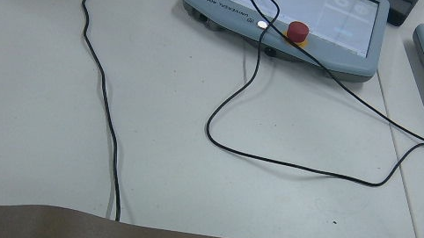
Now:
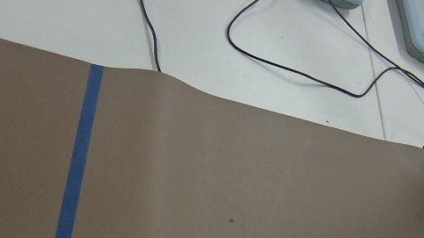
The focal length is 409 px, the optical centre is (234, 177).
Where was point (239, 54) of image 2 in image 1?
[221, 151]
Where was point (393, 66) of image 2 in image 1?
[423, 142]
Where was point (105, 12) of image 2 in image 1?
[62, 123]
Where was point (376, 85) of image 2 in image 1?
[400, 168]
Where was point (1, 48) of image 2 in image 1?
out of view
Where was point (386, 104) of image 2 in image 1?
[416, 191]
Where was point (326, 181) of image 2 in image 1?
out of view
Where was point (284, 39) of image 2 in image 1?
[279, 126]
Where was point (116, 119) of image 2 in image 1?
out of view
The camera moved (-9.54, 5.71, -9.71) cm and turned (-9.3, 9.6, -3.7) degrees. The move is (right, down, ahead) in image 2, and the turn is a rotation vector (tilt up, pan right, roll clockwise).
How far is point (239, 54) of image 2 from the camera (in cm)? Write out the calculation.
Match in image 1: (221, 151)
Lens distortion: small
With the camera's turn undone = (221, 151) rotated by (9.3, -9.6, 3.7) degrees = (154, 79)
Shift in x = 154 - 239 = -85 px
Pixels from centre = 154 - 234 = -80 px
Depth = (focal length * move right - pixels from centre * move ahead) / shift = (409 * (-9.54) - (-80) * (-9.71)) / (-85) = (-3901.86 - 776.8) / (-85) = -4678.66 / (-85) = 55.0 cm
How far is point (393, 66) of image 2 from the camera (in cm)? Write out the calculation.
Match in image 1: (423, 142)
Lens distortion: small
With the camera's turn undone = (423, 142) rotated by (9.3, -9.6, 3.7) degrees = (352, 88)
Shift in x = 352 - 393 = -41 px
Pixels from centre = 352 - 234 = 118 px
Depth = (focal length * move right - pixels from centre * move ahead) / shift = (409 * (-9.54) - 118 * (-9.71)) / (-41) = (-3901.86 - (-1145.78)) / (-41) = -2756.08 / (-41) = 67.2 cm
